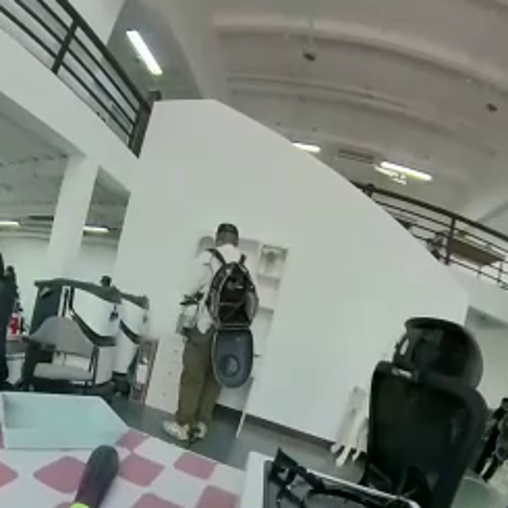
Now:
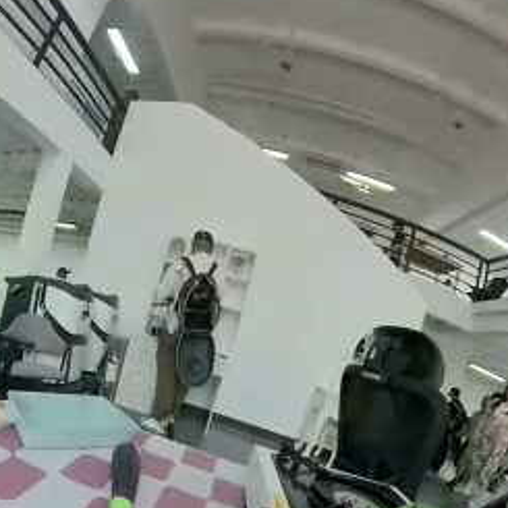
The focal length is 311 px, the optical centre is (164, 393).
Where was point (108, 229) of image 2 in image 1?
[137, 230]
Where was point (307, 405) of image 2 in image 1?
[345, 405]
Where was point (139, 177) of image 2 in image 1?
[167, 177]
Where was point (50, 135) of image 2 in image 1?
[74, 140]
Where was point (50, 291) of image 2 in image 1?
[78, 293]
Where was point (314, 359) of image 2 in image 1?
[352, 358]
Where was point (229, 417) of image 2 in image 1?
[262, 419]
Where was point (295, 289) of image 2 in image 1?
[329, 284]
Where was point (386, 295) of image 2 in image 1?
[426, 289]
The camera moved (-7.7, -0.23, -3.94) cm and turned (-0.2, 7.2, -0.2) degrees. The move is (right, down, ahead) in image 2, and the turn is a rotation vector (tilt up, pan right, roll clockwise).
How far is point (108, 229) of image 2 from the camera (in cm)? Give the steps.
In image 1: (137, 230)
Lens distortion: too large to triangulate
Depth by eye ≈ 330.5 cm
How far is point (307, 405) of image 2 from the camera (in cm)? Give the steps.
In image 1: (345, 405)
Lens distortion: too large to triangulate
Depth by eye ≈ 314.9 cm
